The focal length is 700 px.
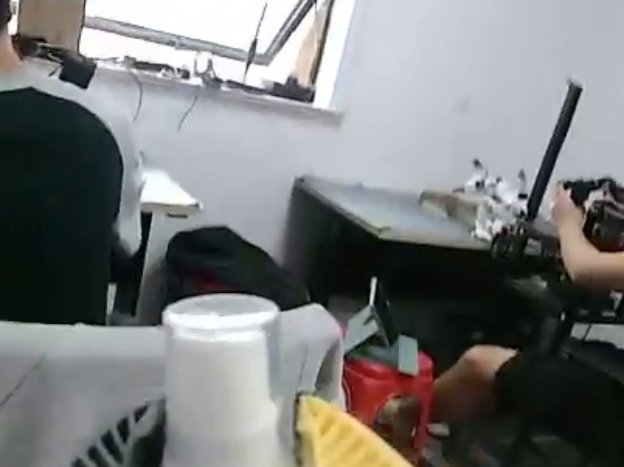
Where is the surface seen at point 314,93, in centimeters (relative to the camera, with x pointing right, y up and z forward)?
(0.6, 46.0, 234.6)

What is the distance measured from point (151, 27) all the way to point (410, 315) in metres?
1.181

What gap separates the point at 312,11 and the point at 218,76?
0.366m

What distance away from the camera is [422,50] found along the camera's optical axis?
2.434 meters

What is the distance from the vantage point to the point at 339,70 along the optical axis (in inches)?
91.97

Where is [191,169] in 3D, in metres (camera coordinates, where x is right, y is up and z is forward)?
(-0.390, 0.207, 2.256)

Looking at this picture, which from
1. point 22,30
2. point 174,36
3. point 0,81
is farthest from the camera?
point 174,36

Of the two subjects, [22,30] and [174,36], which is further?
[174,36]

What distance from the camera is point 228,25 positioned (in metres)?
2.175

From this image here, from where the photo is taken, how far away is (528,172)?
276.5 cm

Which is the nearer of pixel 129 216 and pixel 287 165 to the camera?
pixel 129 216

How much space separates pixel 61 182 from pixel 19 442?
0.436 meters

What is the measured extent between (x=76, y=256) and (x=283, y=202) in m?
1.544

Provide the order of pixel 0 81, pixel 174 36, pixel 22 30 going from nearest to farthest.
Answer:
pixel 0 81
pixel 22 30
pixel 174 36

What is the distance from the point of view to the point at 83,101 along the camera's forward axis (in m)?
0.890

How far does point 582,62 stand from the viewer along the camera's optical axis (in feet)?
8.834

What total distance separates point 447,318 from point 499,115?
82.8 cm

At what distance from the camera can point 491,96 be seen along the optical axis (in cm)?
260.0

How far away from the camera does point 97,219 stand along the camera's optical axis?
919 mm

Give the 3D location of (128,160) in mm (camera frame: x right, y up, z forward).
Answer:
(-259, 103, 972)

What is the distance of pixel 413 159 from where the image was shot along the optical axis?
2.568 m

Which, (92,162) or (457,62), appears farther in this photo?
(457,62)

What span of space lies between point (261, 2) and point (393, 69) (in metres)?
0.510
